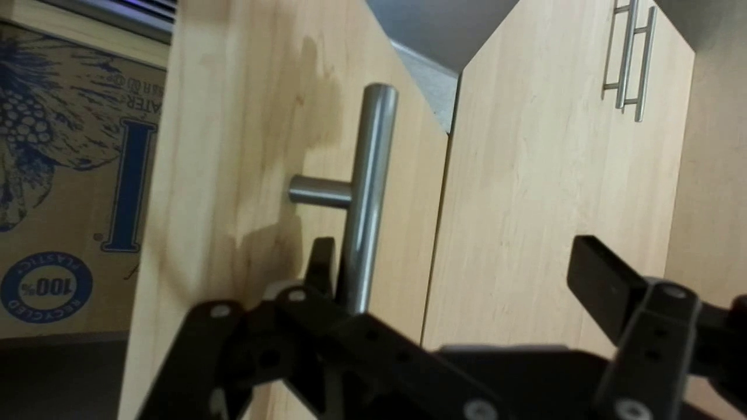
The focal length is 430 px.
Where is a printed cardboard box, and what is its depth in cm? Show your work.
Pixel: (69, 146)
Endpoints: (82, 46), (82, 333)
Apparent size = 333 - 46 = 287 px
Actual size ≈ 17.7 cm
Depth = focal length * actual size / apparent size = 430 * 17.7 / 287 = 26.5 cm
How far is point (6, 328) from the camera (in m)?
0.247
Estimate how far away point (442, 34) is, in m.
0.393
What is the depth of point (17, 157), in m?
0.240
